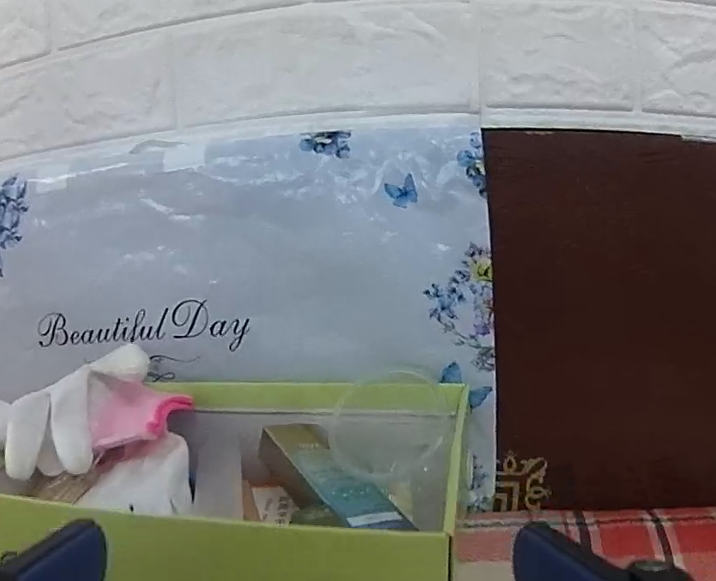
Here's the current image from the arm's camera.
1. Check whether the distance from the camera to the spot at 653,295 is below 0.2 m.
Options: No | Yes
No
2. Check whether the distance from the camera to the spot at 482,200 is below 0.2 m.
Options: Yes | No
No
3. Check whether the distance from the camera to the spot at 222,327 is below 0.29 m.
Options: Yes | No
No
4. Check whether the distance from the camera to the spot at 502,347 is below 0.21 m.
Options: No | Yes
No
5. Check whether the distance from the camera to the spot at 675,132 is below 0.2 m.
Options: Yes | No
No
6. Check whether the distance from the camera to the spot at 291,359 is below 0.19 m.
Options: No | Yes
No
